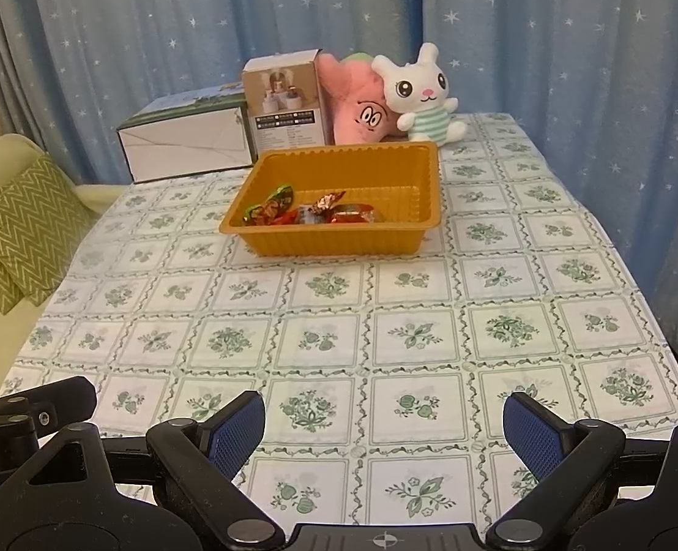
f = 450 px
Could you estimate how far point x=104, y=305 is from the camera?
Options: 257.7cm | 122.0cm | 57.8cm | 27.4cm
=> 57.8cm
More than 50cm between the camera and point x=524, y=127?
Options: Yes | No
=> Yes
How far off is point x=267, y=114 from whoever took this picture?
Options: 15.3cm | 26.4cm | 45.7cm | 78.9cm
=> 78.9cm
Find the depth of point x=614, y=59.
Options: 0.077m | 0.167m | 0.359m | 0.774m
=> 0.774m
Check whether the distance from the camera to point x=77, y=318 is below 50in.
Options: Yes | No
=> Yes
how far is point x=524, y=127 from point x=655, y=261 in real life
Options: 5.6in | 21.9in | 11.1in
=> 21.9in
